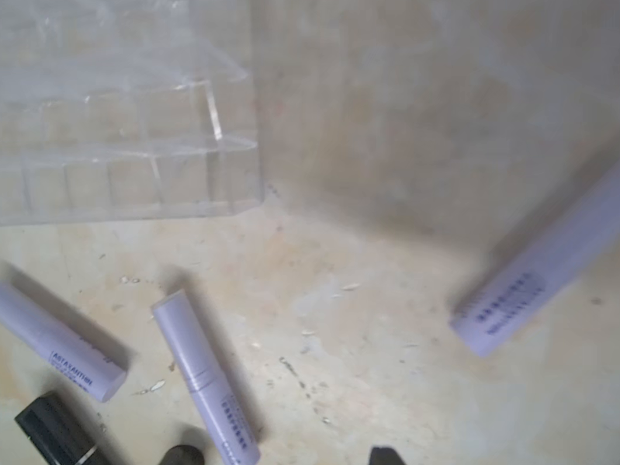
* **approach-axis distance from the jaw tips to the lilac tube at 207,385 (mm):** 66
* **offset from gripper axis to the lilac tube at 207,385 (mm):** left: 32 and down: 46
